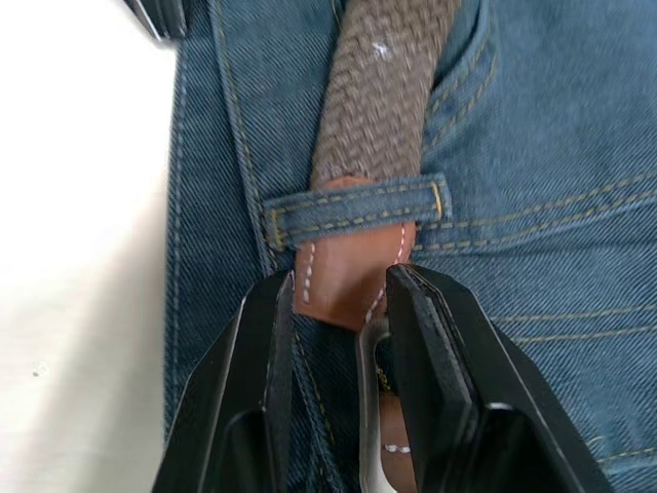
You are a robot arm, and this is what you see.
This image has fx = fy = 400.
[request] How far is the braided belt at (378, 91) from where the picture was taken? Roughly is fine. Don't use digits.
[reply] Eleven centimetres.
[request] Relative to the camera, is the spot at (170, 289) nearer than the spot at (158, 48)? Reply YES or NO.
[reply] YES.
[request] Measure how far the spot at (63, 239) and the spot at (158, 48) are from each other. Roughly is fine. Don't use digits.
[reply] Seven centimetres.
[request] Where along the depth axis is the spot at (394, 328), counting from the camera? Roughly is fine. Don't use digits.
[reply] Nine centimetres.
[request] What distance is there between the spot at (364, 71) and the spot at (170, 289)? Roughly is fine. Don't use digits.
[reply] Eight centimetres.
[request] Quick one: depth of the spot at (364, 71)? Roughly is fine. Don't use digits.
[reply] Eleven centimetres.
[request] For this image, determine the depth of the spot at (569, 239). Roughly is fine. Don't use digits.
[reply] Twelve centimetres.
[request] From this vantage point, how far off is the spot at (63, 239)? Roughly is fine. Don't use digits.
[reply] Eleven centimetres.
